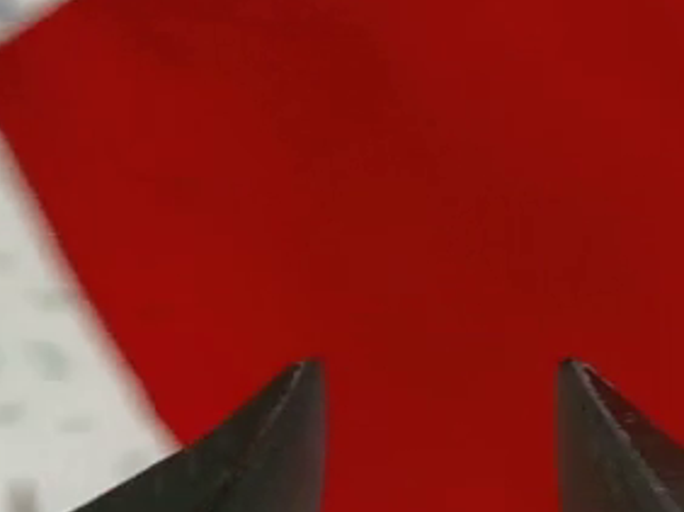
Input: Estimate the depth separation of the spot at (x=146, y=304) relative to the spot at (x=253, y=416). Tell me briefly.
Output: Close to 19.6 centimetres.
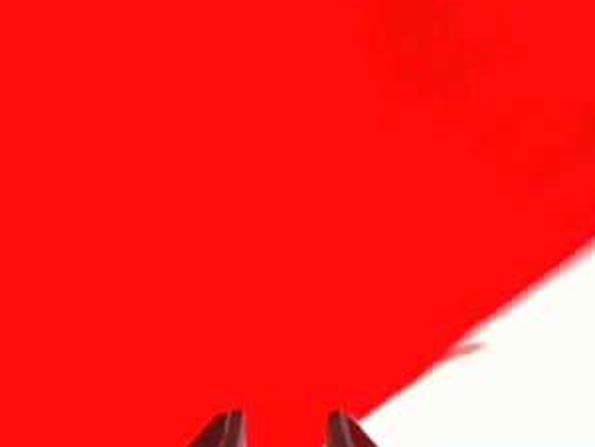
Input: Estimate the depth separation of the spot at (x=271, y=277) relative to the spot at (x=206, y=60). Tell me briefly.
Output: Close to 2.8 centimetres.
